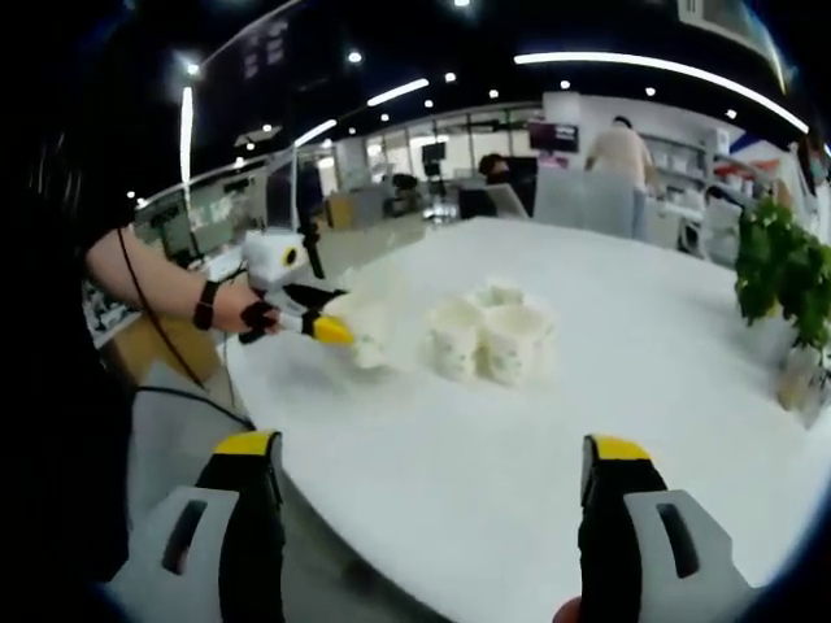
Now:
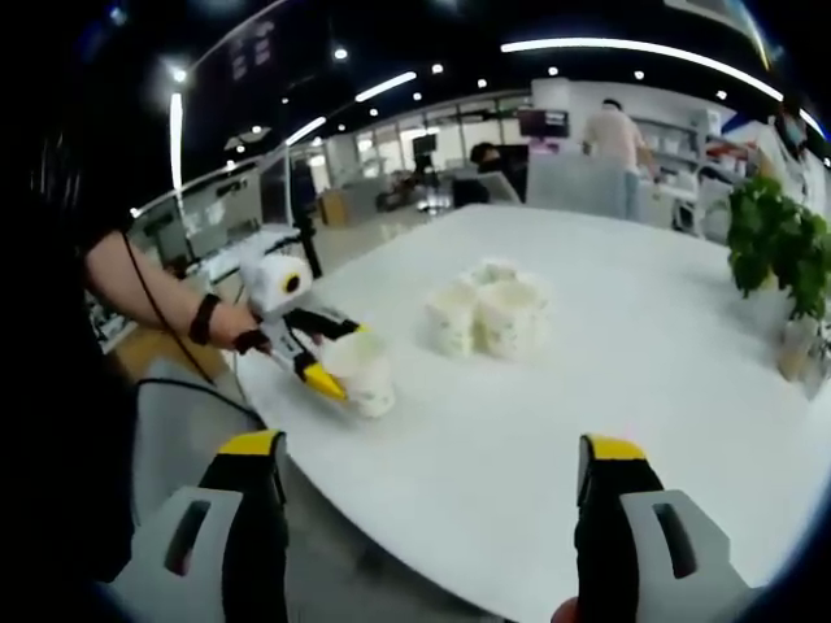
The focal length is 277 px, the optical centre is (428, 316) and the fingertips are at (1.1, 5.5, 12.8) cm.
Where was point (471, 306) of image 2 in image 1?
[475, 330]
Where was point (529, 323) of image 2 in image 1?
[534, 350]
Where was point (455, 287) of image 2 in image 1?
[459, 307]
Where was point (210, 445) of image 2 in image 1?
[203, 454]
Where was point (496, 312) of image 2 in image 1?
[500, 338]
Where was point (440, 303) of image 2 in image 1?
[444, 324]
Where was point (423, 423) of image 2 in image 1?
[423, 444]
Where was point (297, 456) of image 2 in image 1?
[289, 466]
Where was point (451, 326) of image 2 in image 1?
[454, 350]
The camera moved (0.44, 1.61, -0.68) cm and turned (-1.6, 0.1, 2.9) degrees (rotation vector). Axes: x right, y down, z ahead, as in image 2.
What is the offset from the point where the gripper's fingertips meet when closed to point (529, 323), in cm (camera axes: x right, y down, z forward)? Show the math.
Same point in image 1: (534, 350)
Lens distortion: small
Corrected for the turn = (534, 350) rotated by (1.6, -0.1, -2.9) degrees = (535, 337)
Shift in y = 337 - 323 = 14 px
Pixels from centre = 337 - 316 = 21 px
Depth = (focal length · move down - pixels from centre · move ahead) / shift = (277 · 1.61 - 21 · (-0.68)) / 14 = (445.97 - (-14.28)) / 14 = 460.25 / 14 = 32.9 cm
Right of the camera ≈ 12.5 cm
Down from the camera ≈ 0.9 cm
From the fingertips = (right, down, depth) - fingertips = (12.5, 0.9, 32.9) - (1.1, 5.5, 12.8) = (11.4, -4.6, 20.1) cm
Is that point where the fingertips would close? no
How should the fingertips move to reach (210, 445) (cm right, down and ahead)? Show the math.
Same point in image 1: (203, 454)
Lens distortion: too large to triangulate
Depth ≈ 19.2 cm
Right of the camera ≈ -22.1 cm
Down from the camera ≈ 13.2 cm
From the fingertips = (right, down, depth) - fingertips = (-22.1, 13.2, 19.2) - (1.1, 5.5, 12.8) = (-23.2, 7.7, 6.4) cm
Is that point where the fingertips would close? no
